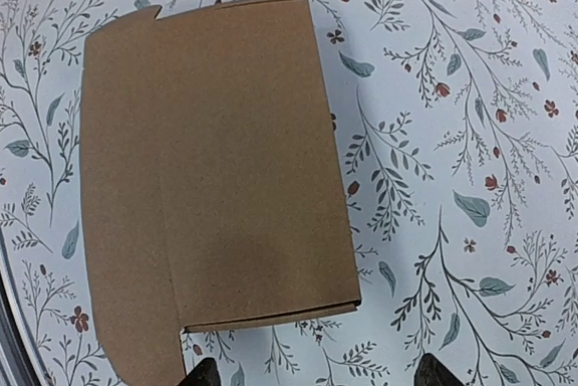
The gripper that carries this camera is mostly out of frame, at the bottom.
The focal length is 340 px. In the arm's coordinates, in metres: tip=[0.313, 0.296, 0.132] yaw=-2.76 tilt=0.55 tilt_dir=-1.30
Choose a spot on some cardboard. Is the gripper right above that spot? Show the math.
Cardboard: at (217, 229)
Going straight down, the gripper lands at: (307, 323)
Error right in the image ≈ -0.043 m
Error up in the image ≈ 0.046 m
Image right, in the arm's axes = (cos(yaw), sin(yaw)) = (cos(-2.76), sin(-2.76)) = (-0.928, -0.372)
Image up, in the arm's axes = (-sin(yaw), cos(yaw)) = (0.372, -0.928)
Move = error right · image right + error up · image up = -0.043 · (-0.928, -0.372) + 0.046 · (0.372, -0.928) = (0.057, -0.027) m
Goal = tip + move = (0.313, 0.296) + (0.057, -0.027) = (0.370, 0.269) m
Distance to move = √(0.057² + (-0.027)²) = 0.063 m
Lined up (within 0.02 m)? 0.063 ≥ 0.02, so no
